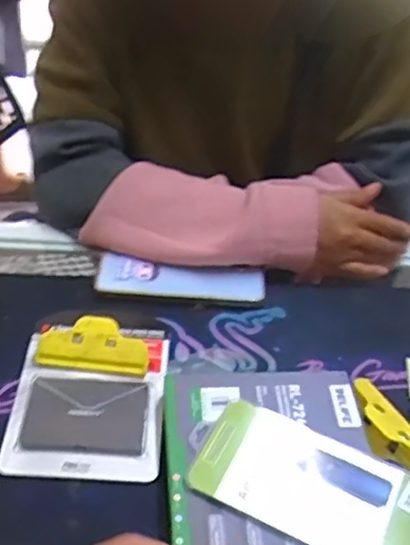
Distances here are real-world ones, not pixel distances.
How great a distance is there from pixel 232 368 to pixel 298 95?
12.47 inches

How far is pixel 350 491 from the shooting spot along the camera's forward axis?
48.6 centimetres

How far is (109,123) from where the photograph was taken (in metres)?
0.77

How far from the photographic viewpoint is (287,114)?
757 mm

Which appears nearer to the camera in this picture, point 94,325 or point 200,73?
point 94,325

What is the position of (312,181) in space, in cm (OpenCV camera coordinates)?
(12.0, -10.2, 74.9)

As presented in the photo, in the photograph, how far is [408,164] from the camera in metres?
0.74

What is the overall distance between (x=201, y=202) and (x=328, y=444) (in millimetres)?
319

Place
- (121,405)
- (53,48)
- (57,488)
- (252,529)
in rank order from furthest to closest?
(53,48) > (121,405) > (57,488) > (252,529)

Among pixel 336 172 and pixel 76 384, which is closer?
pixel 76 384

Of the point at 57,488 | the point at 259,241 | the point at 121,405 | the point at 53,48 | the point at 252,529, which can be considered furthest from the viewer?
the point at 53,48

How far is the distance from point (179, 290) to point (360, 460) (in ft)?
0.84

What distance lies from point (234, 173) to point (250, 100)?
101 mm

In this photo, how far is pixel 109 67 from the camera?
31.30 inches

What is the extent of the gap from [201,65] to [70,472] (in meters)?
0.48

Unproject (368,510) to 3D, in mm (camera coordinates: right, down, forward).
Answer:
(120, 176, 480)

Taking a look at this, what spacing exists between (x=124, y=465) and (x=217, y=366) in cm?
13.7

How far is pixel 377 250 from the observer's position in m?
0.72

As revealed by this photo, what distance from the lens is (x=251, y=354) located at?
0.62 metres

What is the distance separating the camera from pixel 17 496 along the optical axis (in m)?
0.49

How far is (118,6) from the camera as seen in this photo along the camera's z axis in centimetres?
76.2

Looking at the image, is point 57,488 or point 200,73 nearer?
point 57,488

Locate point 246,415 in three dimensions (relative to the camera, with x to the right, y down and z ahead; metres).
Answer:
(0.033, 0.116, 0.528)
